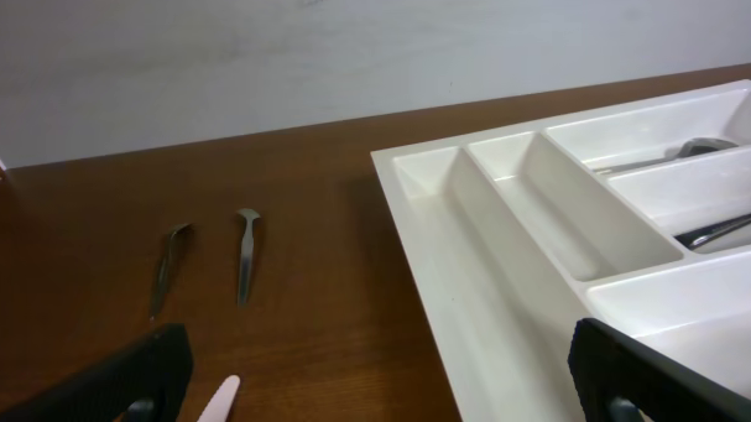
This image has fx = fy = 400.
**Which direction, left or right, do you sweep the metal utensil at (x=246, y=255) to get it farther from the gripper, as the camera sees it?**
left

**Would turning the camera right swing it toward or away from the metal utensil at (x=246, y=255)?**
away from

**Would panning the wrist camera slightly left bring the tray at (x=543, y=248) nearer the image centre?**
no

